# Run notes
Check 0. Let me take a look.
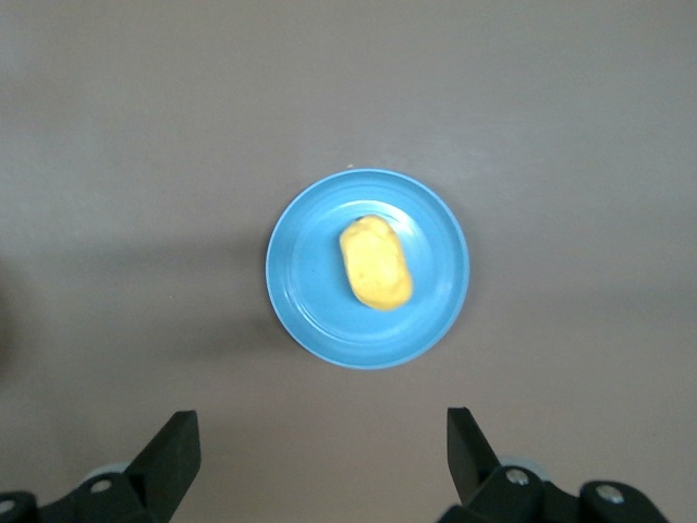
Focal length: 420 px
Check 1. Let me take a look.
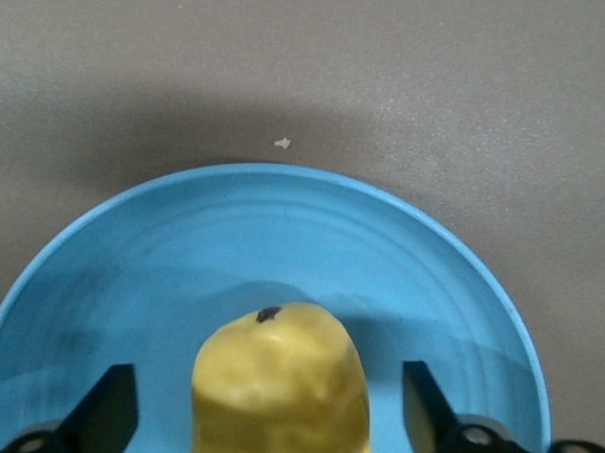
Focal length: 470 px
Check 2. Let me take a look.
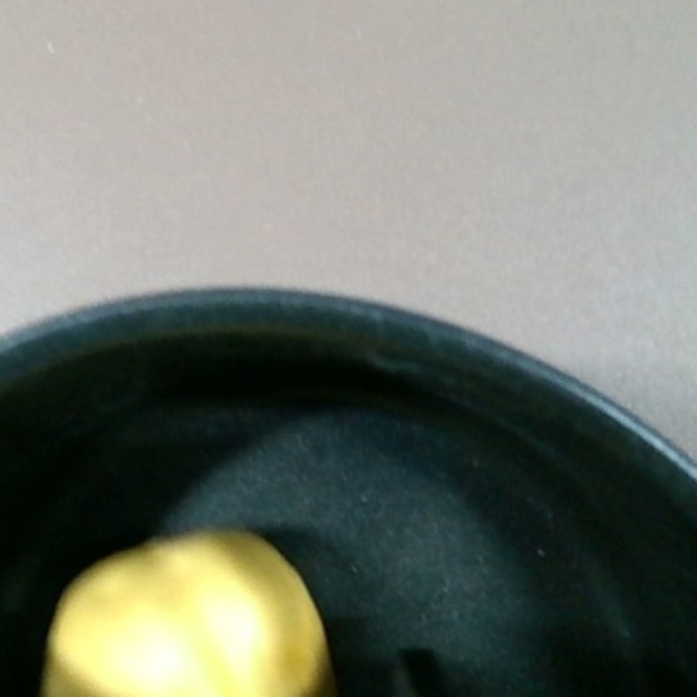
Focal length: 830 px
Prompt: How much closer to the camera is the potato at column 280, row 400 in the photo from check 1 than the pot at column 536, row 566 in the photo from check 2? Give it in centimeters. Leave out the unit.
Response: 4.7

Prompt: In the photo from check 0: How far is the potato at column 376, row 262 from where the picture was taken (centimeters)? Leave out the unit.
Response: 38.0

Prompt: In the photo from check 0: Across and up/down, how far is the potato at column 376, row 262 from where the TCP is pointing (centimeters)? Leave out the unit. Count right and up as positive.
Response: [+3.5, +3.5]

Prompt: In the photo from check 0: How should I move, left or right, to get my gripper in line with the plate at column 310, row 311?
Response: left

